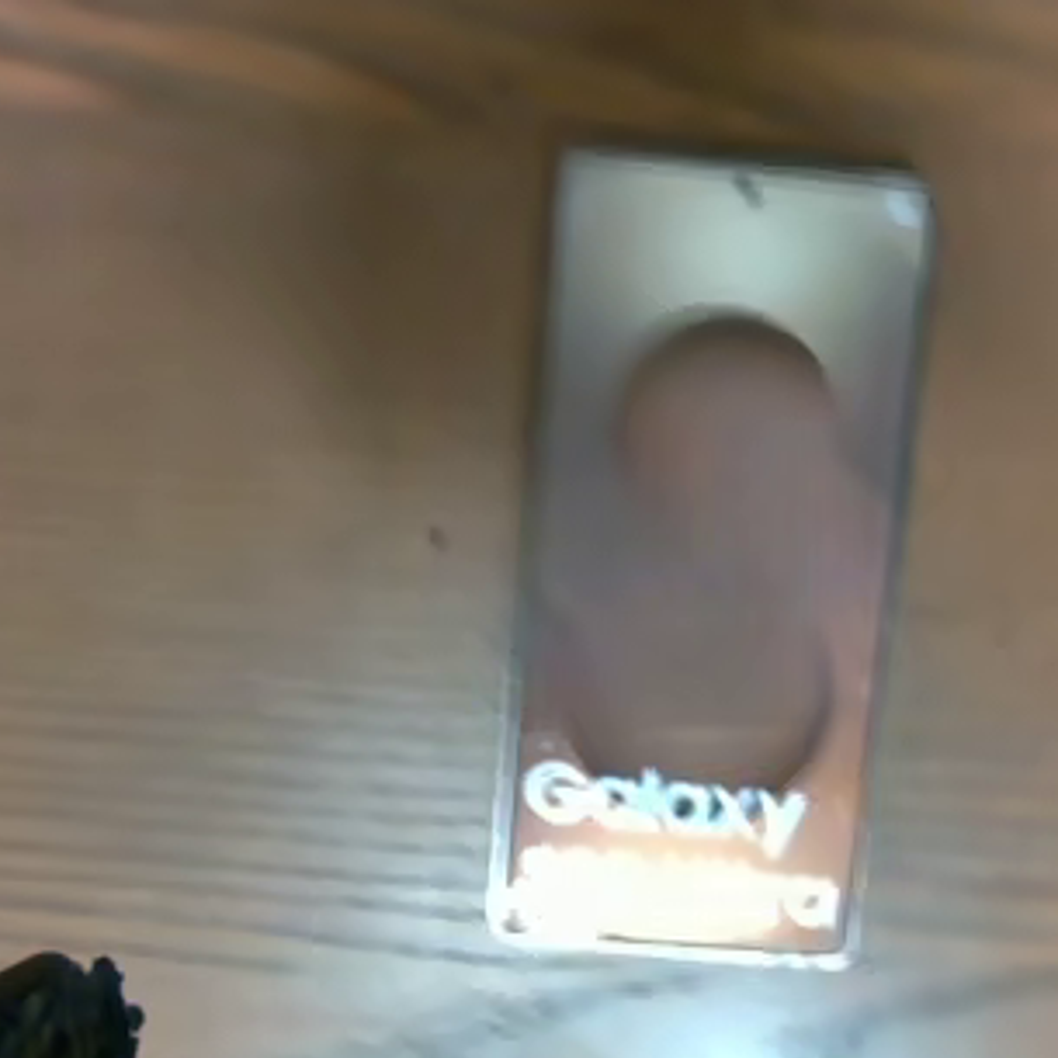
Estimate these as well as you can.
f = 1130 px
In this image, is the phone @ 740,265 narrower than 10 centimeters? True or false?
True
